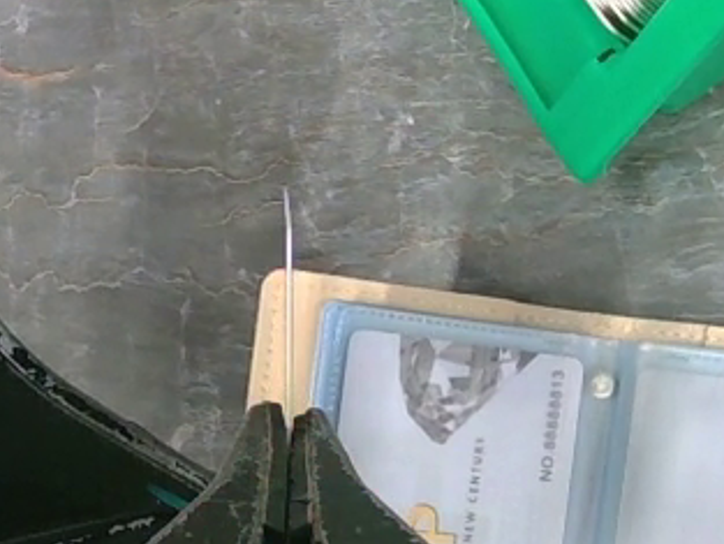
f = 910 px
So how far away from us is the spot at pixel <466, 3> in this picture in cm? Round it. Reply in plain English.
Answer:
The spot at pixel <466, 3> sits 20 centimetres from the camera.
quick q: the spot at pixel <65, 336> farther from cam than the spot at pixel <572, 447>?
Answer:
yes
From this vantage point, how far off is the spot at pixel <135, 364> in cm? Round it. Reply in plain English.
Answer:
By my estimate, the spot at pixel <135, 364> is 26 centimetres from the camera.
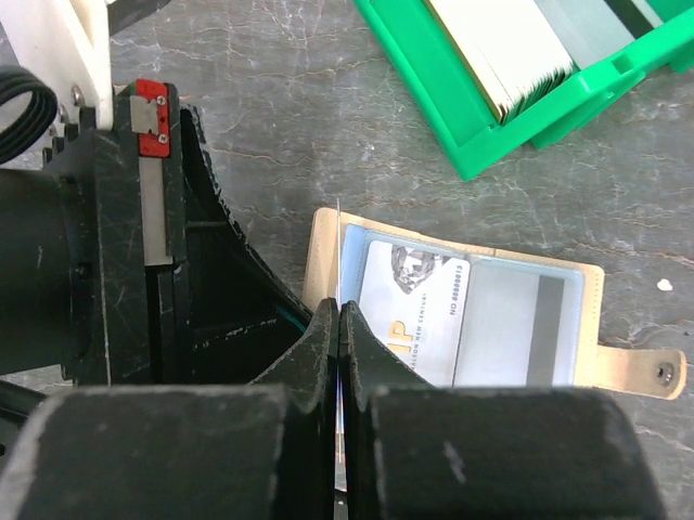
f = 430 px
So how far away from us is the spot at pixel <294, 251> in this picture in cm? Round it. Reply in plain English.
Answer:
The spot at pixel <294, 251> sits 23 centimetres from the camera.
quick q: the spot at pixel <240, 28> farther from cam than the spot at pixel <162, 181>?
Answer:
yes
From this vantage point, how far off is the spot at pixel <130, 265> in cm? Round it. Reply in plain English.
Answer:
By my estimate, the spot at pixel <130, 265> is 11 centimetres from the camera.
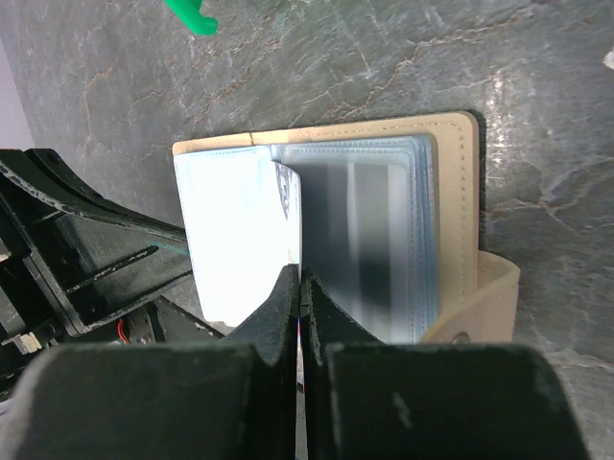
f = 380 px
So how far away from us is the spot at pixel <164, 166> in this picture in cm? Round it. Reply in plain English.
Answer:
The spot at pixel <164, 166> sits 25 centimetres from the camera.
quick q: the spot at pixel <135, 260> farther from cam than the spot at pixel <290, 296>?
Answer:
yes
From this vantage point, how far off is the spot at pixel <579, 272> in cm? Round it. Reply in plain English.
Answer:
By my estimate, the spot at pixel <579, 272> is 10 centimetres from the camera.
